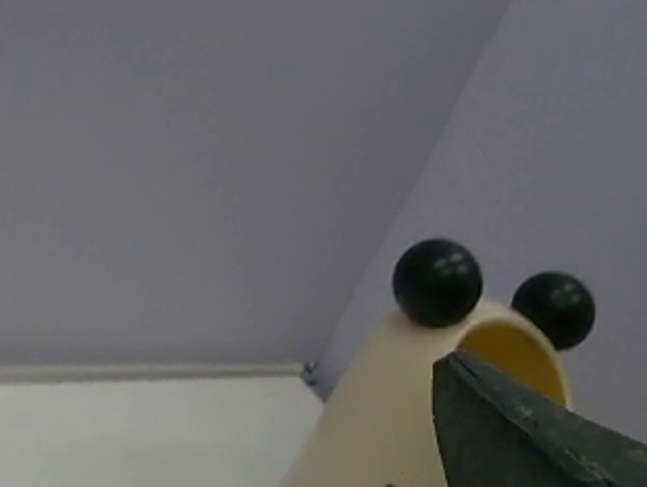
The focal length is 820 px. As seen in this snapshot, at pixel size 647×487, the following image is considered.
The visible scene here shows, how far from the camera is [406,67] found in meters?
1.042

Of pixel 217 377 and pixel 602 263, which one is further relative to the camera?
pixel 217 377

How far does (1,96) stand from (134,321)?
1.164 feet

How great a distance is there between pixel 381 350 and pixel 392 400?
0.152 ft

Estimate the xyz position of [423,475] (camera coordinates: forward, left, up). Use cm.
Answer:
(65.4, -7.9, -18.5)

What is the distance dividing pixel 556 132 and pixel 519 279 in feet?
0.598

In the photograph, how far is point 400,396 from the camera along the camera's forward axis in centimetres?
66.2

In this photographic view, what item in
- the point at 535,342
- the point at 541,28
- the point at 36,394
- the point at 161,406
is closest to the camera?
the point at 535,342

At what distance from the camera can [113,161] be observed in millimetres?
858

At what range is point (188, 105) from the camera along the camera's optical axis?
87.7cm

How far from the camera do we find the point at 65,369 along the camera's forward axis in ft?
3.069

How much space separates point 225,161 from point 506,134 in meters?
0.361

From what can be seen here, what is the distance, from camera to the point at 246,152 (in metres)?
0.963

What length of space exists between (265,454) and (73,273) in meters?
0.313

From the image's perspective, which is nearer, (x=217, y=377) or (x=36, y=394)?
(x=36, y=394)

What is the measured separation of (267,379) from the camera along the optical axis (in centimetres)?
112.7

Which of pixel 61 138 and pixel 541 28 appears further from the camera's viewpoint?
pixel 541 28

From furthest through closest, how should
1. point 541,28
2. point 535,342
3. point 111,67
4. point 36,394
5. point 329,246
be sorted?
point 329,246 > point 541,28 > point 36,394 > point 111,67 > point 535,342

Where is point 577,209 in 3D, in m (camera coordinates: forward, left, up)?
(0.981, -0.292, 0.039)

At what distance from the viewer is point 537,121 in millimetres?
1028

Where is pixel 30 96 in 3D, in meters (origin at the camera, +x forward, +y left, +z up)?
(0.761, 0.282, 0.141)

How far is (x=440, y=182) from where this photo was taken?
111.7 cm

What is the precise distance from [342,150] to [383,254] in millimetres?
200
